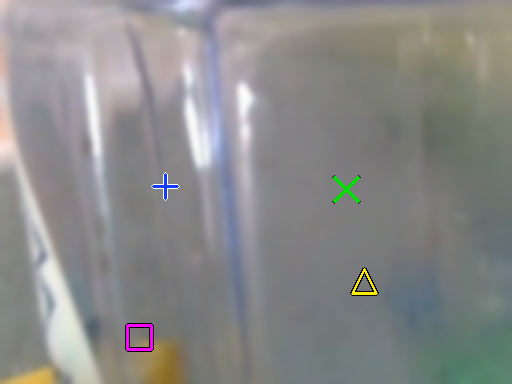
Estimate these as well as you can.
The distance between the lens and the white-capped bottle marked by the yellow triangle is 5.9 cm.
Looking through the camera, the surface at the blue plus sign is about 5.9 cm away.
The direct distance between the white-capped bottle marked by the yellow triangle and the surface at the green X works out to 0.9 cm.
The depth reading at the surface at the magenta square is 6.6 cm.
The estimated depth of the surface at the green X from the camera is 5.6 cm.
